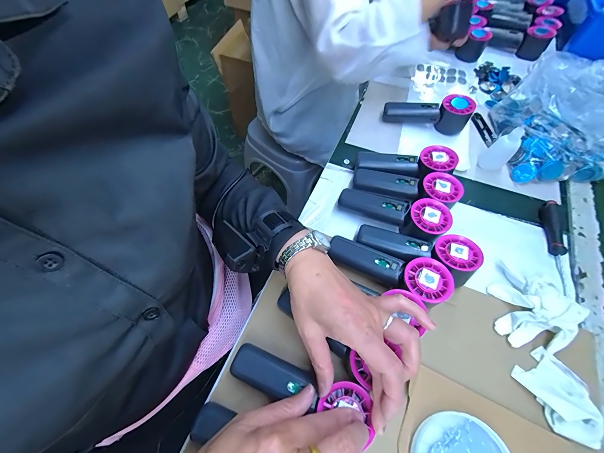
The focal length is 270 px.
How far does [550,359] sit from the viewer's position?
1.055 feet

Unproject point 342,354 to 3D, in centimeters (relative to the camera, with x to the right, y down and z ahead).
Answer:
(4.6, 14.5, 30.4)

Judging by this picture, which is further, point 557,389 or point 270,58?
point 270,58

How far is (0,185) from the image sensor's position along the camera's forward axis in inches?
4.69

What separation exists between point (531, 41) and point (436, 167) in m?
0.555

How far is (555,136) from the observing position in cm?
47.6

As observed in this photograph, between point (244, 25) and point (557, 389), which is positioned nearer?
point (557, 389)

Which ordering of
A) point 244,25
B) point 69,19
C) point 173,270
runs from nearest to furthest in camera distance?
point 69,19, point 173,270, point 244,25

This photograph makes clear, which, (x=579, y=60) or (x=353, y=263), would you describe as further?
(x=579, y=60)

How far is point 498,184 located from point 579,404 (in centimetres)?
32.1

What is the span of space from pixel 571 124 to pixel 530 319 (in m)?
0.362

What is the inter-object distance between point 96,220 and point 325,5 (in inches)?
18.95

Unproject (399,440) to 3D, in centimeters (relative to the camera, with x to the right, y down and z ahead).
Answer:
(10.5, 23.0, 28.9)

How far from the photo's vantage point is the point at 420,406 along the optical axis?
0.305 m

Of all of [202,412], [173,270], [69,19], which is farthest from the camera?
[202,412]

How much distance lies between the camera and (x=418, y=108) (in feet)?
1.709

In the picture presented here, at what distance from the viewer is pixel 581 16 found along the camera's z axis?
669 mm

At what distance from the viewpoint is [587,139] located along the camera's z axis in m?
0.461

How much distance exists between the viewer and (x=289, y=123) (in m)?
0.707

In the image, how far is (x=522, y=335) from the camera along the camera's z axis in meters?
0.337

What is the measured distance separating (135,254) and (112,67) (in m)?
0.113

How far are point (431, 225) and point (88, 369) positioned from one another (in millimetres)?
379

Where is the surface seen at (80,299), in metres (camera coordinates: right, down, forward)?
(-0.131, 0.043, 0.159)
